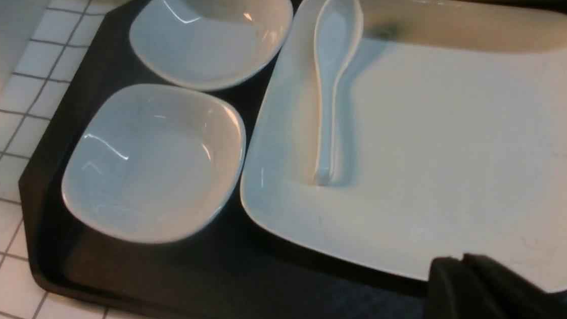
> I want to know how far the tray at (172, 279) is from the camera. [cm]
It's about 32.6 cm away.
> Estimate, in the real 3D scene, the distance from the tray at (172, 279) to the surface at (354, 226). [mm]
135 mm
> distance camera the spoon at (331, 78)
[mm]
I'd estimate 388 mm.
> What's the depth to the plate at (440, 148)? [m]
It's roughly 0.349 m from the lens.
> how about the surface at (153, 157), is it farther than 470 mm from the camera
No
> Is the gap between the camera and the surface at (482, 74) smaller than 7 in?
No
